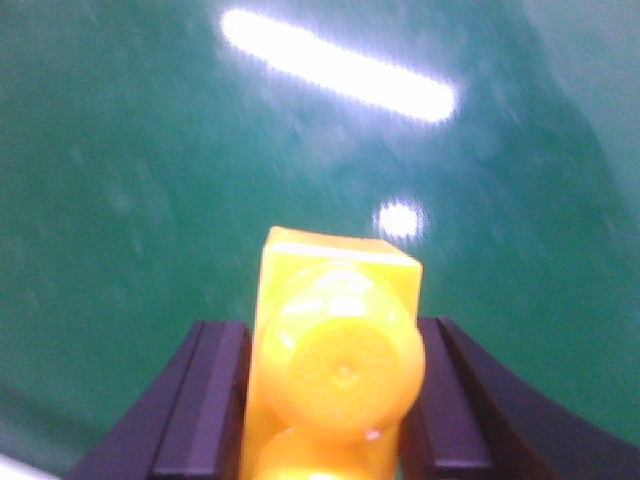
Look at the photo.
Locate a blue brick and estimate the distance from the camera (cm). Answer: I'd need a view that shows the blue brick, and this one doesn't.
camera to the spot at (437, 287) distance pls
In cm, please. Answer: The spot at (437, 287) is at a depth of 30.9 cm.
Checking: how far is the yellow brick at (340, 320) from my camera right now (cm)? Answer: Measured from the camera, the yellow brick at (340, 320) is 8.0 cm away.
